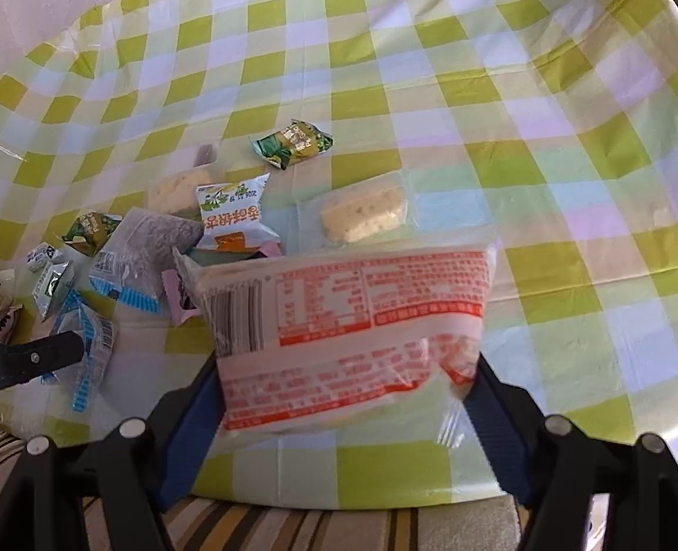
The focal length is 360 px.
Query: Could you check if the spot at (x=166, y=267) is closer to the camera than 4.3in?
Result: no
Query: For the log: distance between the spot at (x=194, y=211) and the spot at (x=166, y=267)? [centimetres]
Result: 6
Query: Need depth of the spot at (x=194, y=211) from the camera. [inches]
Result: 11
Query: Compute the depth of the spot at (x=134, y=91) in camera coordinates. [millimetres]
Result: 421
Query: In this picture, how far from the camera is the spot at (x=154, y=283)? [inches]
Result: 8
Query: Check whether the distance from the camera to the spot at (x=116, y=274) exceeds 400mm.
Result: no
